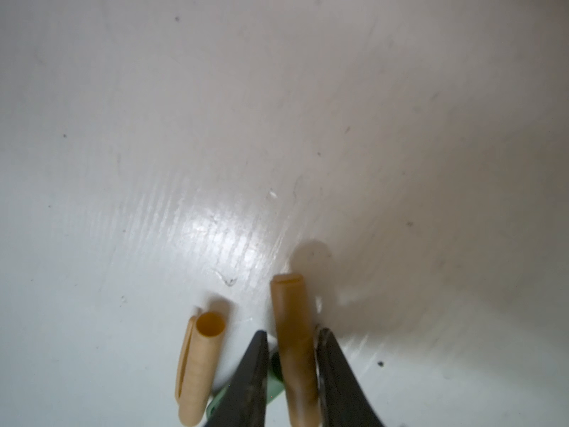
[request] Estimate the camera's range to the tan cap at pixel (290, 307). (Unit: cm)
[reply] about 8.6 centimetres
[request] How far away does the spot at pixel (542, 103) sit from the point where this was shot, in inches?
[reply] about 2.4 inches
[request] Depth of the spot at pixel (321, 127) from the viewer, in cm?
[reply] about 7.2 centimetres
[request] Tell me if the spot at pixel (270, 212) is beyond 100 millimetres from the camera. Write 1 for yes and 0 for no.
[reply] 0
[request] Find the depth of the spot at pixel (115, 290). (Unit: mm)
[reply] about 107 millimetres
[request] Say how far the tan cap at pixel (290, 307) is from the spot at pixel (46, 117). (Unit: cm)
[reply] about 10.5 centimetres
